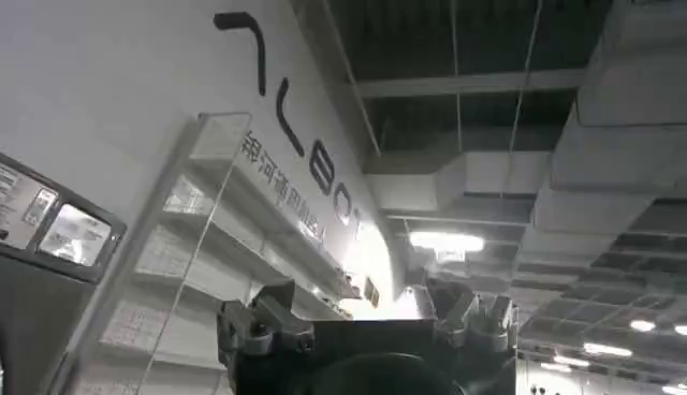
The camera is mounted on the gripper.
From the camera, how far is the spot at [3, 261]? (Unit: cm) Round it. The spot at [3, 261] sits about 53 cm away.
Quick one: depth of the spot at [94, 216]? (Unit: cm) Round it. 65 cm from the camera.
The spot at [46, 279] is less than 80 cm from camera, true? Yes.
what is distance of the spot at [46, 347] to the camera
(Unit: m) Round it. About 0.59 m from the camera.
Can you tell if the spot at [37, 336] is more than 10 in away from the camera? Yes.
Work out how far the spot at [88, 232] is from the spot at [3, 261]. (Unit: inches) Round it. 5 in or so.
